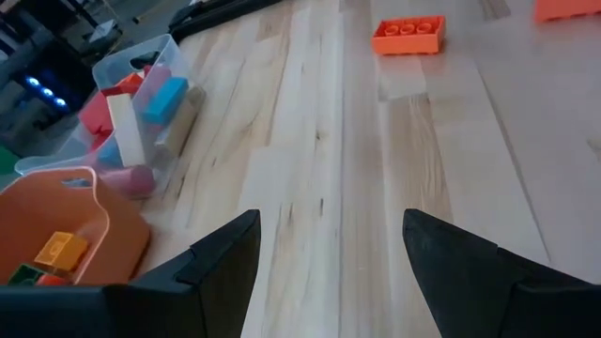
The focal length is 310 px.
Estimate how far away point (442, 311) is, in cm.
8.2
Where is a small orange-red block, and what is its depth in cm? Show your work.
Position in the image: (406, 36)
Edge pixels: (372, 36), (444, 34)
Span in pixels = √((444 - 372)² + (36 - 34)²) = 72 px
Actual span ≈ 6.8 cm
Distance from the camera = focal length × actual span / span in pixels = 310 × 6.8 / 72 = 29.3 cm
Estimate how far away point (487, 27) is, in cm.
29.1
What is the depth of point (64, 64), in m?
2.900
